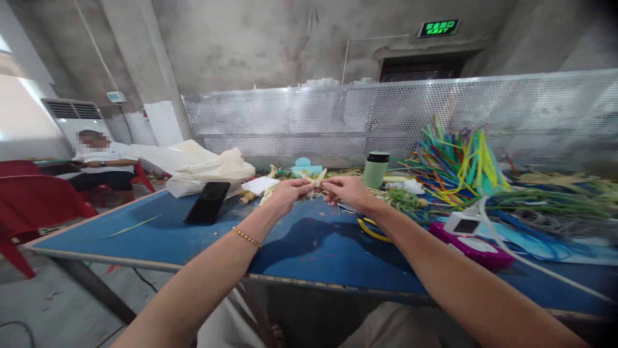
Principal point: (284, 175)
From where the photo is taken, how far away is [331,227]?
356 millimetres

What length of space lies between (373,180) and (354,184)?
307mm

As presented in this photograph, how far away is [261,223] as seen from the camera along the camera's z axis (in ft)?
0.872

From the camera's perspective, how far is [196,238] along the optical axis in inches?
12.96

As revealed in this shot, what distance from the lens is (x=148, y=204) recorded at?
49.4 centimetres

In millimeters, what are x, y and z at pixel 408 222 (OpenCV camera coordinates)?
(187, 95, 227)

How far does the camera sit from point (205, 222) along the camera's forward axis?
377 mm

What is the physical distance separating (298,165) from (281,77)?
2006 millimetres

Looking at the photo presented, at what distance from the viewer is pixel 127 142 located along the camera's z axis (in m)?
2.978

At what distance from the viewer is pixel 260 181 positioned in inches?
21.58

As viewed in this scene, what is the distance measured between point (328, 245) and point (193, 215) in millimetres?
344

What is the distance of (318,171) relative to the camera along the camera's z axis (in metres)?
0.711

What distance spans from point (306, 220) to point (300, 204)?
0.089 metres

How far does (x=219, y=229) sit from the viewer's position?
13.94 inches

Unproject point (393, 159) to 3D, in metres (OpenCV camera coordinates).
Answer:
(0.519, -0.096, 0.720)

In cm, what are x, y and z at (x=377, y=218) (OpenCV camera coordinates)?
(15.4, 9.6, 25.0)
